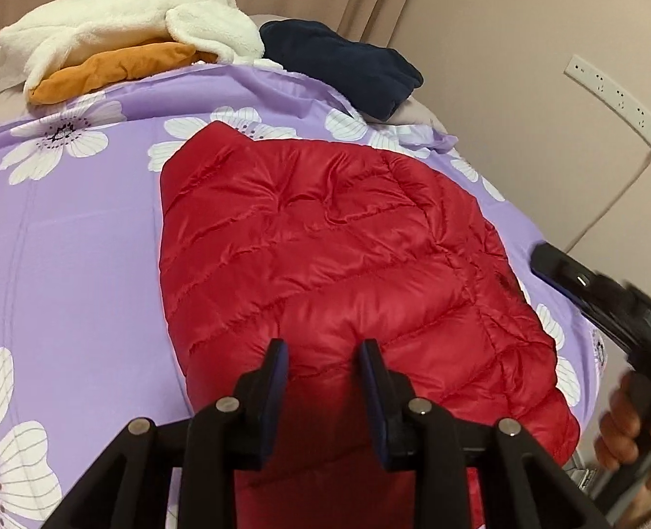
From the viewpoint of this photo, the spot at (x=241, y=303) is 5.3 inches away.
The direct distance between the spot at (x=138, y=399) and the spot at (x=402, y=341) works out to 7.4 inches.
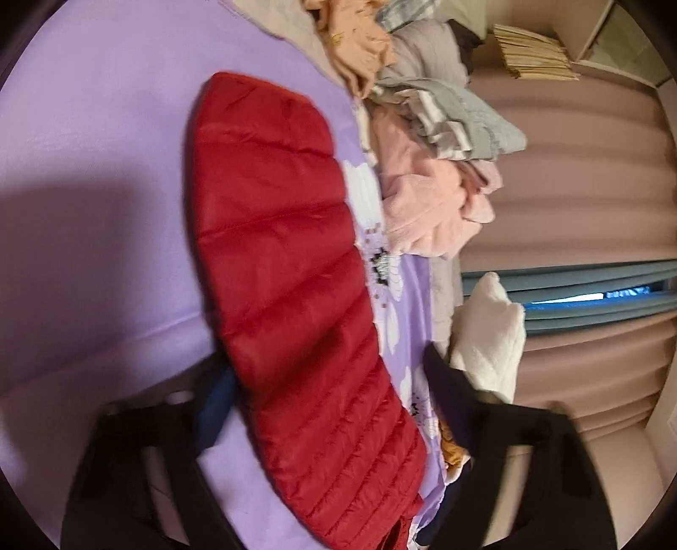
From the viewpoint of this photo, the spot at (x=462, y=313) is 21.9 inches away.
The direct distance between the spot at (x=480, y=317) and the spot at (x=521, y=216) works out to 32.5 inches.
